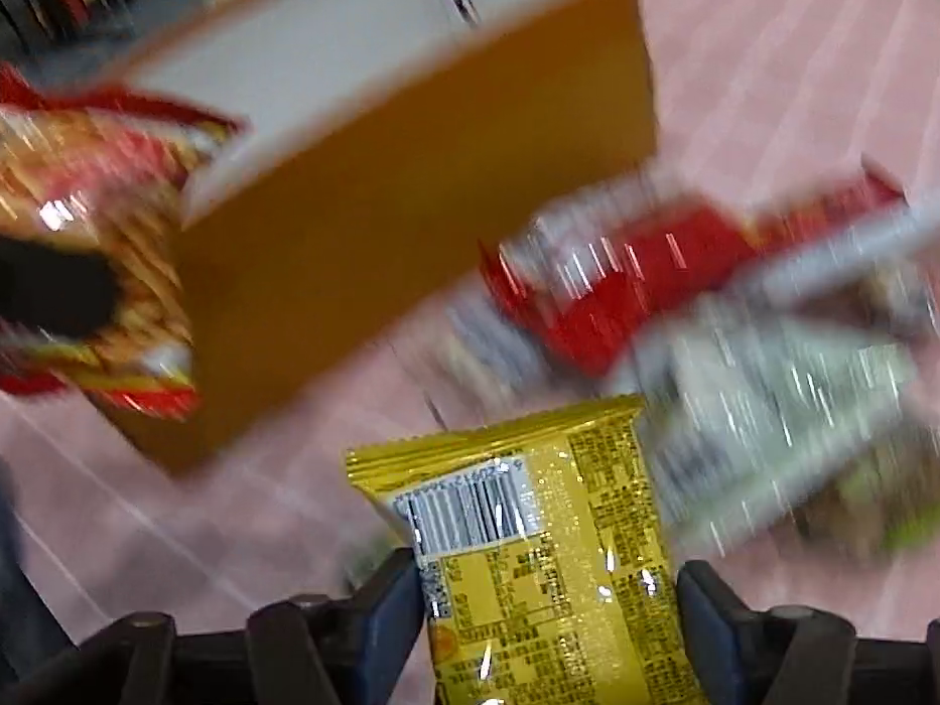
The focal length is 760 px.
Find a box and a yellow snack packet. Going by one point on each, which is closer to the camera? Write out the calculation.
Box: at (438, 73), depth ≈ 27.8 cm
Yellow snack packet: at (533, 523), depth ≈ 14.2 cm
Comparison: 14.2 < 27.8
Answer: yellow snack packet
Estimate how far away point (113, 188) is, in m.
0.153
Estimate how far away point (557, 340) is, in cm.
27.9
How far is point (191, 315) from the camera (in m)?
0.276
